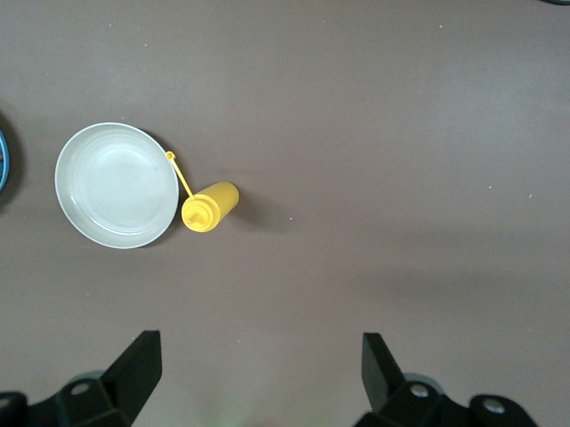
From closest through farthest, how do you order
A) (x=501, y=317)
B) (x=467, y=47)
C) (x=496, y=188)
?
(x=467, y=47), (x=496, y=188), (x=501, y=317)

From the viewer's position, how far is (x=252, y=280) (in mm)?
580

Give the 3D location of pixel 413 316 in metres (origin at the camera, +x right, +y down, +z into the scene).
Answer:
(0.213, 0.171, 0.579)

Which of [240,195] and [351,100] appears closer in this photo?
[351,100]

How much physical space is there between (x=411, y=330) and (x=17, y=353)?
717mm

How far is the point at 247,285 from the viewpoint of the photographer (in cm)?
58.2

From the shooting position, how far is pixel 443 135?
516mm

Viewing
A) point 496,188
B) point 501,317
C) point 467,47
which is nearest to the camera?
point 467,47

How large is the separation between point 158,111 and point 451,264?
52.6 cm

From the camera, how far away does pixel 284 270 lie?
57.3 centimetres

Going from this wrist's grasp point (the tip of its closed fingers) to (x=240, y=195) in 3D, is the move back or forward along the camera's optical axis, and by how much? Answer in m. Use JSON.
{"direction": "forward", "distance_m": 0.385}

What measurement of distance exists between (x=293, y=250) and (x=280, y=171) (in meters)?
0.130

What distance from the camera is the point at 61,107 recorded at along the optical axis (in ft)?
1.760

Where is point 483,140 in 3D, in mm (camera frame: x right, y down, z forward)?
(295, -113, 515)

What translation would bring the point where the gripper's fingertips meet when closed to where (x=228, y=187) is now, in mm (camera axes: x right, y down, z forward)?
(-77, -101, 353)

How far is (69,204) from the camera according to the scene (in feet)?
1.801

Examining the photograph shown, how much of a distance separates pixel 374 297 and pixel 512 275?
22.5cm

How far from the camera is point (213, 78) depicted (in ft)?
1.690

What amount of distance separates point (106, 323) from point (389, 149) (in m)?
0.569

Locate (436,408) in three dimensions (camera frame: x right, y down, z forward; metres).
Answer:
(0.043, 0.055, 0.097)

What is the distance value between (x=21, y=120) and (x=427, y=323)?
741mm

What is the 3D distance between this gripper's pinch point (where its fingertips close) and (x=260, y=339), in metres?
0.468

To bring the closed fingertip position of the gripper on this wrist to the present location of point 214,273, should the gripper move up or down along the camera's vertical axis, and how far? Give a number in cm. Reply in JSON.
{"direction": "down", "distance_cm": 3.9}

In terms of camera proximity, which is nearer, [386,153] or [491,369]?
[386,153]

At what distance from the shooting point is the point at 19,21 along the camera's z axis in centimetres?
51.2

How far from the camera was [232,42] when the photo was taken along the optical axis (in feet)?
1.650
